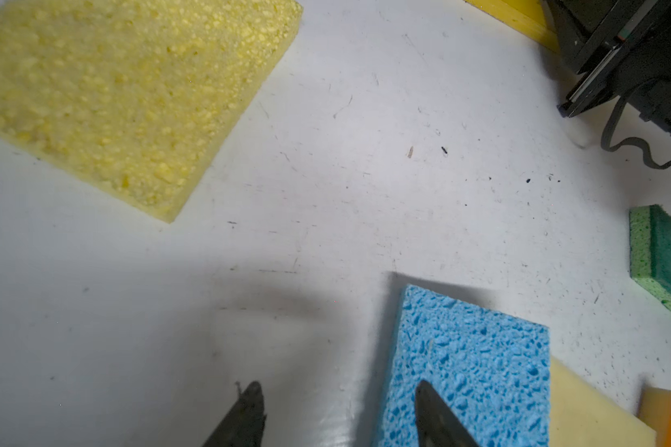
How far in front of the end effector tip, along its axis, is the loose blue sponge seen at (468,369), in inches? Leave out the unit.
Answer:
1.0
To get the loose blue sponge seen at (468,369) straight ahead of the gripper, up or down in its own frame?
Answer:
down
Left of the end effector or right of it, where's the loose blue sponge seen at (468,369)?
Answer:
right
